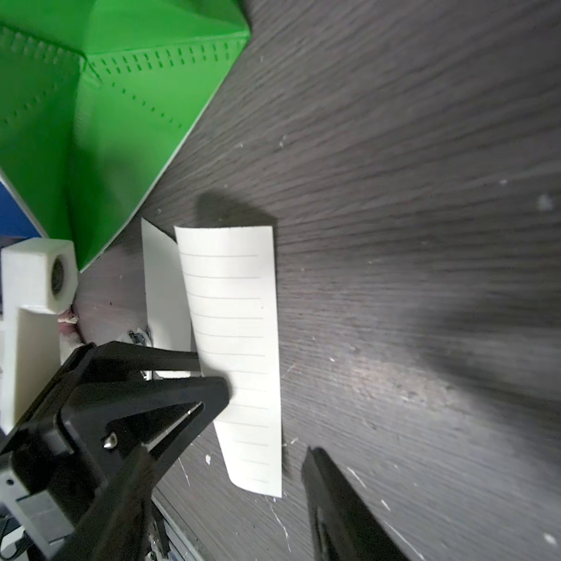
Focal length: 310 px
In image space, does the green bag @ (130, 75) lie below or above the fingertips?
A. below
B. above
B.
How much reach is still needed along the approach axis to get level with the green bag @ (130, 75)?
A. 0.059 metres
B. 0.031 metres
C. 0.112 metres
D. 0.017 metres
C.
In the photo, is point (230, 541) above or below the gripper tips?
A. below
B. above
A.
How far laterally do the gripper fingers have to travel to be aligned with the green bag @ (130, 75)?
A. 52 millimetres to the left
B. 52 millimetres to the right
A.
